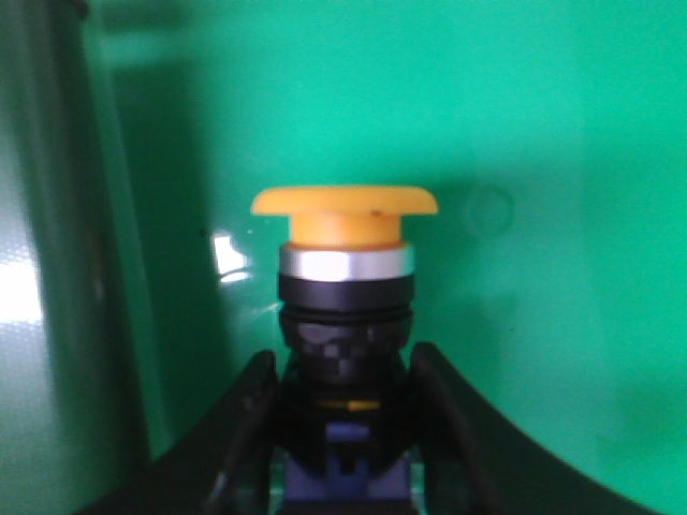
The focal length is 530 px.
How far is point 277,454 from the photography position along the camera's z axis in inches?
2.96

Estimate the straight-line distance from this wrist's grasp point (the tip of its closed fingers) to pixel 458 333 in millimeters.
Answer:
62

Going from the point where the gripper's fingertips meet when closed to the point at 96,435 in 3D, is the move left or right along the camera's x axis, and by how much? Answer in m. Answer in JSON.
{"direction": "left", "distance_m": 0.047}

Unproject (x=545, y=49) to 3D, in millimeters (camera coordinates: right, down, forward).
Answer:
(66, -62, 170)

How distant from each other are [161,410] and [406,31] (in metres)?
0.138

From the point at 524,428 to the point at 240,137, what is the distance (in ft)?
0.418

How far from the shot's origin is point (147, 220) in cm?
15.7

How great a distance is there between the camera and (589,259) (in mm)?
171

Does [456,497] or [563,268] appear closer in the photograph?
[456,497]

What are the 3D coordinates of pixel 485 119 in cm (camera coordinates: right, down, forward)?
(4.6, -4.0, 16.8)

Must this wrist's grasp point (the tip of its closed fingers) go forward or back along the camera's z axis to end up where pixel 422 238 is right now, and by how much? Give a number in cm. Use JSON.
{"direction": "forward", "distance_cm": 5.0}

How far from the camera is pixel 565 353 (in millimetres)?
171

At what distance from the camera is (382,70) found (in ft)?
0.542

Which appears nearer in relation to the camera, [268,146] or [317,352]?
[317,352]

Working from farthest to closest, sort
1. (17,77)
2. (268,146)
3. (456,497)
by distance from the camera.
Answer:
1. (268,146)
2. (17,77)
3. (456,497)

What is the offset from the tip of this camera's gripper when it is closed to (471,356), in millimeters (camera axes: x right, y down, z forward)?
(39, 3, 52)

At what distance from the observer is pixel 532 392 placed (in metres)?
0.170

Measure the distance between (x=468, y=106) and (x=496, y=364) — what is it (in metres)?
0.082

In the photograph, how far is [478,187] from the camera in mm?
168

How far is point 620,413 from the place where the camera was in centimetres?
17.3

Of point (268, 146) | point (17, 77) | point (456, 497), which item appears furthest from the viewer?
point (268, 146)

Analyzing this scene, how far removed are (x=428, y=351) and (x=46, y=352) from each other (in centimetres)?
7.1

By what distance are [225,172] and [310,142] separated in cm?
2.7

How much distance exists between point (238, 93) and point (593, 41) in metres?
0.114

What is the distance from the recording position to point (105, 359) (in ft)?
0.329

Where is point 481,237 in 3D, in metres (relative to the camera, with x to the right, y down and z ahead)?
(0.045, -0.002, 0.168)

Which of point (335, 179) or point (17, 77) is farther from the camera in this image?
point (335, 179)
